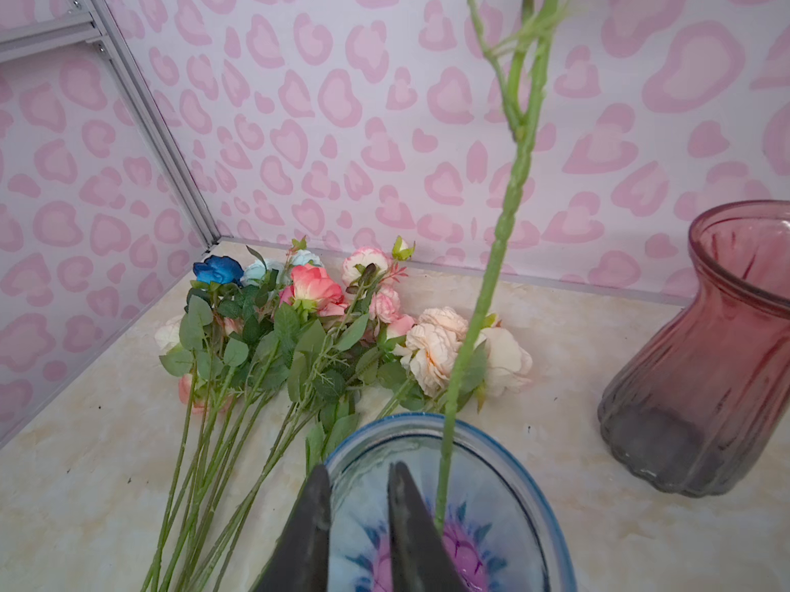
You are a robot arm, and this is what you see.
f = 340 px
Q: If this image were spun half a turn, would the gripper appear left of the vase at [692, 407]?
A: no
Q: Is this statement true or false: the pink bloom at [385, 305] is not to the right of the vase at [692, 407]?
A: true
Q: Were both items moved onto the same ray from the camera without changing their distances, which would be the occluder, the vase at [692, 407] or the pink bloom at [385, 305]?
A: the vase
